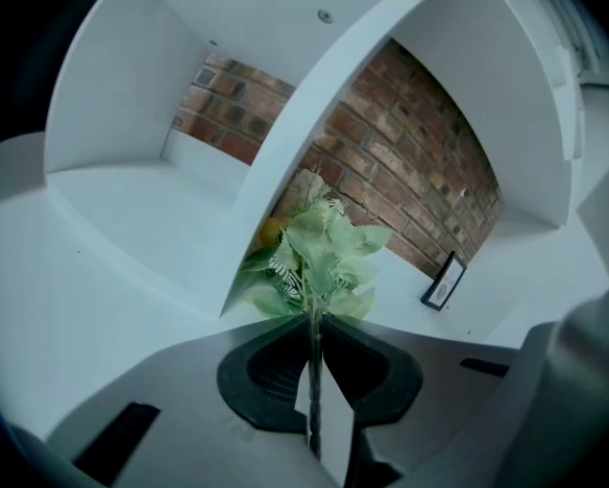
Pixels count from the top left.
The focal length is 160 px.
Tell me the distance from the viewpoint to the spot at pixel 361,161.
A. 145.8 centimeters
B. 15.3 centimeters
C. 32.5 centimeters
D. 68.8 centimeters
C. 32.5 centimeters
Pick the farther one: the spot at pixel 264,203 or the spot at pixel 423,228.
A. the spot at pixel 423,228
B. the spot at pixel 264,203
A. the spot at pixel 423,228
the depth at the spot at pixel 406,250?
A. 81.3 centimeters
B. 44.1 centimeters
B. 44.1 centimeters
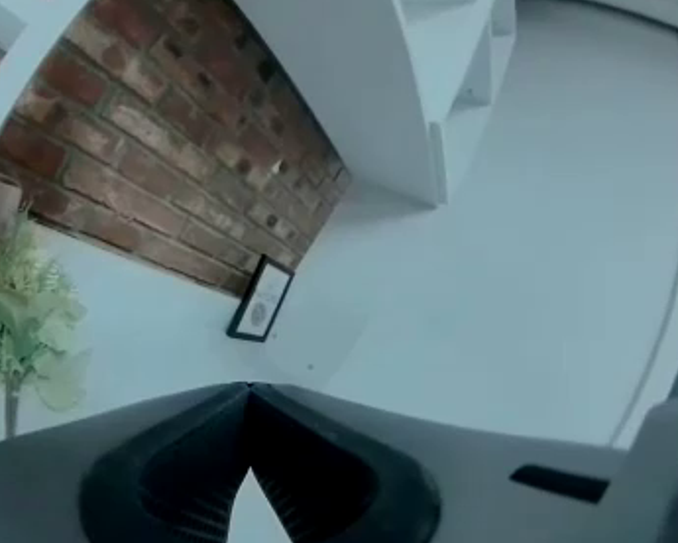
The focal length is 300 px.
Tell me the distance from the viewpoint to the spot at pixel 105,315.
A. 34.1 centimeters
B. 20.5 centimeters
C. 12.3 centimeters
A. 34.1 centimeters
Pick the farther one: the spot at pixel 464,317 or the spot at pixel 337,34.
A. the spot at pixel 464,317
B. the spot at pixel 337,34
A. the spot at pixel 464,317
the depth at the spot at pixel 376,144?
A. 97.6 centimeters
B. 56.4 centimeters
C. 168.7 centimeters
B. 56.4 centimeters
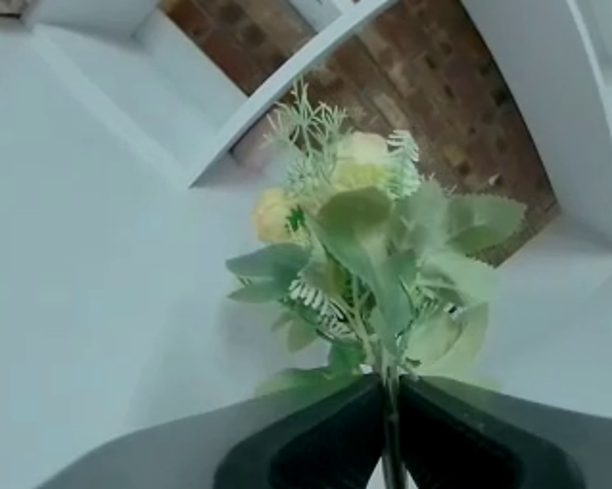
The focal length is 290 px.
Tell me the distance from the viewpoint to the spot at pixel 572,54.
A. 24.4 centimeters
B. 101.7 centimeters
C. 207.7 centimeters
D. 49.8 centimeters
A. 24.4 centimeters
Pick the farther one: the spot at pixel 148,100 or the spot at pixel 509,146.
A. the spot at pixel 148,100
B. the spot at pixel 509,146
B. the spot at pixel 509,146
the depth at the spot at pixel 474,39?
A. 27.5 centimeters
B. 45.3 centimeters
C. 16.7 centimeters
B. 45.3 centimeters
